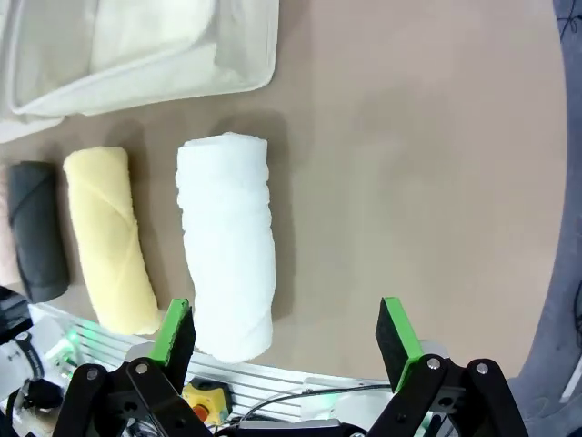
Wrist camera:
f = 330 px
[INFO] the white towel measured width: 8.2 cm
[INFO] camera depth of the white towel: 27.3 cm
